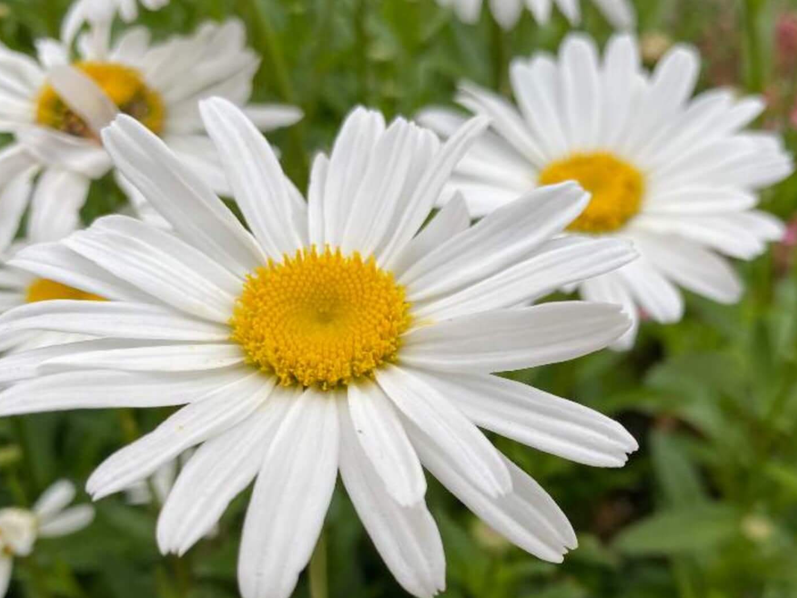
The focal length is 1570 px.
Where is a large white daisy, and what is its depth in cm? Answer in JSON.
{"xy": [325, 343], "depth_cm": 20.4}
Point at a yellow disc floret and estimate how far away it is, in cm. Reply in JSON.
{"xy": [319, 317], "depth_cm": 20.5}
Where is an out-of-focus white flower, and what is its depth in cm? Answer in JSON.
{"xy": [630, 168], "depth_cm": 29.3}
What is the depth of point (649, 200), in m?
0.287
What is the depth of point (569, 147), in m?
0.299
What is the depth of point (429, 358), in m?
0.203
